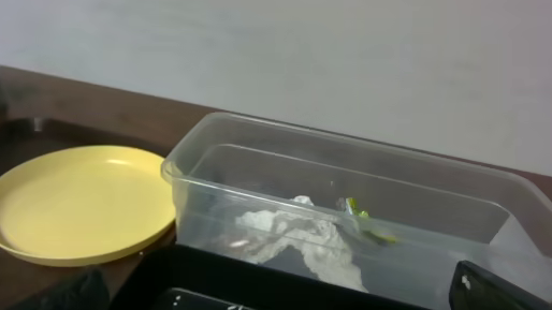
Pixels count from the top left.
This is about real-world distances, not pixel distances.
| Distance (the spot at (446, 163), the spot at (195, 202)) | 24.0cm |
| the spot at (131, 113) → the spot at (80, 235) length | 30.0cm |
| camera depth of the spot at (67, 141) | 45.1cm |
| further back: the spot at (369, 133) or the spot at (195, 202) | The spot at (369, 133) |
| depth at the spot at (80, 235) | 31.2cm |
